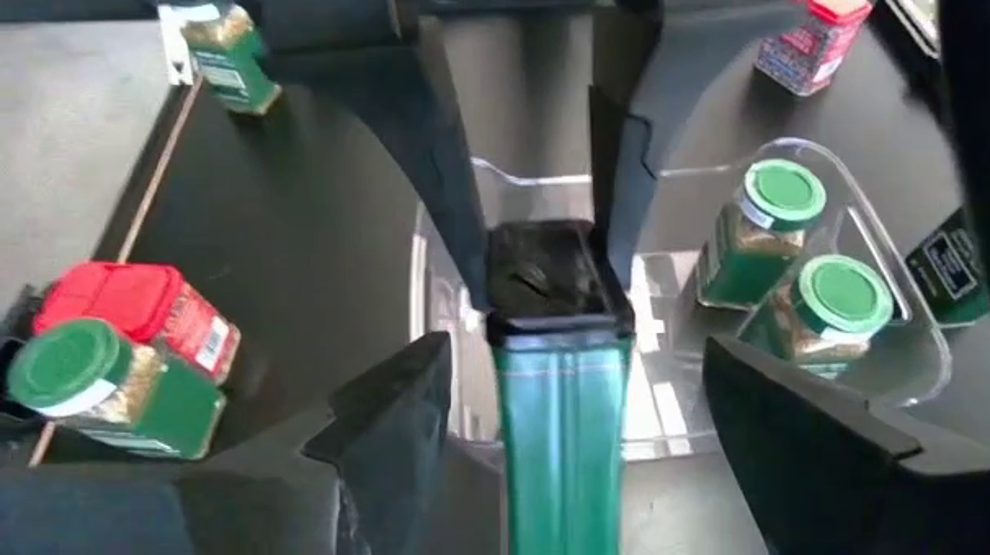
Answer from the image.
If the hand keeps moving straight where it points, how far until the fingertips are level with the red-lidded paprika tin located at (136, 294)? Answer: Roughly 17.6cm ahead of the tips.
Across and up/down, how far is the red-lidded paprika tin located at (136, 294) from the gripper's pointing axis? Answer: The gripper should go 23.4cm left and 6.5cm down.
